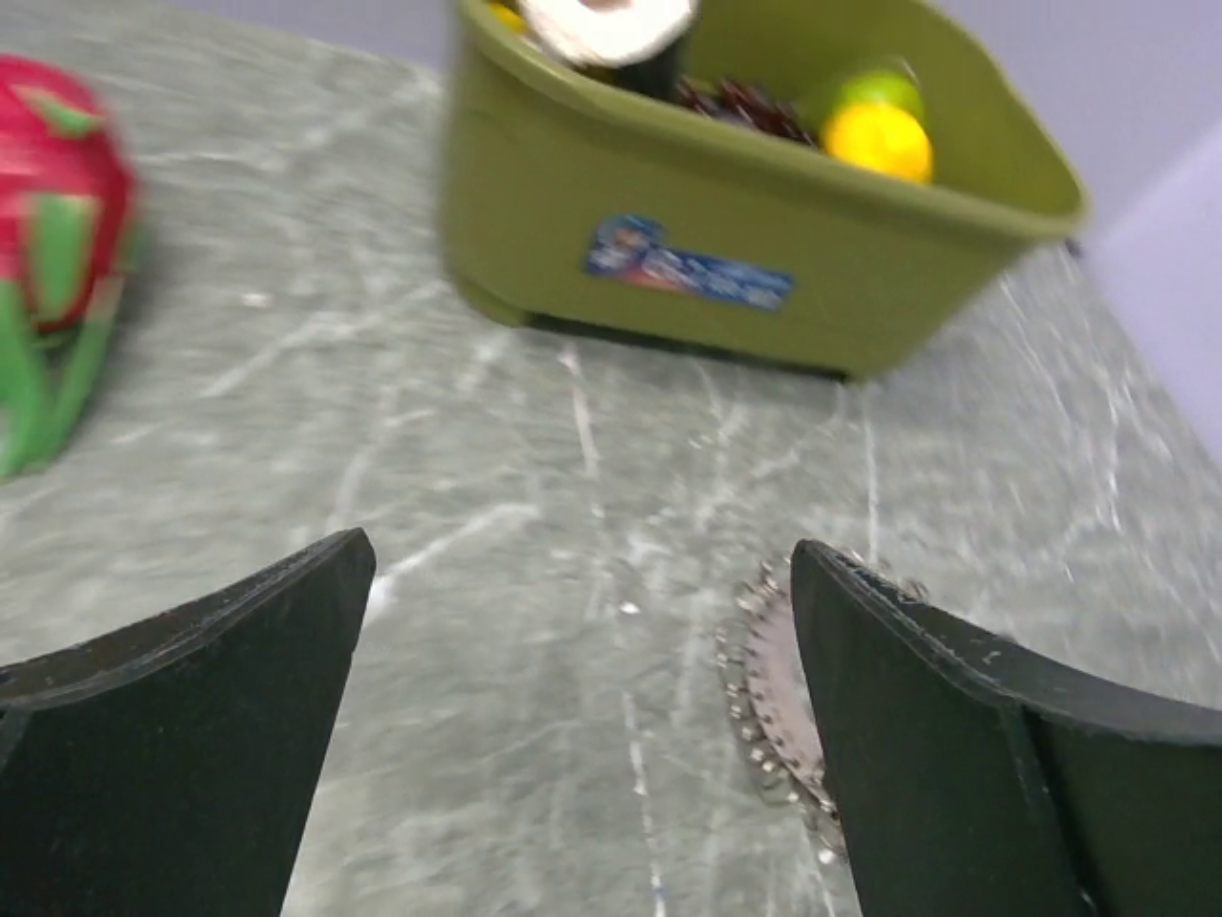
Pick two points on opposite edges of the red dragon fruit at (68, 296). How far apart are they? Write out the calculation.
Physical span ≈ 15.8 cm
Edge pixels: (68, 75), (68, 436)
Apparent span = 436 - 75 = 361 px
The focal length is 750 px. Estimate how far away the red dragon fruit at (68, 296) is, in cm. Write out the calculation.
Distance = focal length * physical span / apparent span = 750 * 15.8 / 361 = 32.8 cm
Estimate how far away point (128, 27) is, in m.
0.49
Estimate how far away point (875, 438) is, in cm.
51.3
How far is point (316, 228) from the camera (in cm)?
44.5
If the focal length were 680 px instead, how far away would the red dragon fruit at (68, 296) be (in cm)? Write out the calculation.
Distance = focal length * physical span / apparent span = 680 * 15.8 / 361 = 29.8 cm
